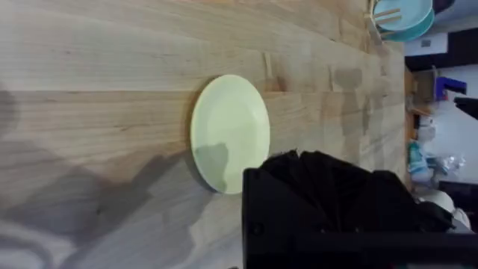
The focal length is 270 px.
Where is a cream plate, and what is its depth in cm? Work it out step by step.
Pixel: (229, 123)
Edge pixels: (230, 75), (230, 193)
Apparent size = 193 − 75 = 118 px
Actual size ≈ 11.5 cm
Distance from the camera = focal length × actual size ÷ apparent size = 270 × 11.5 ÷ 118 = 26.3 cm
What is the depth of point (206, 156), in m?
0.24
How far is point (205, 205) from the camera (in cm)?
24.4
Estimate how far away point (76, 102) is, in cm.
16.3
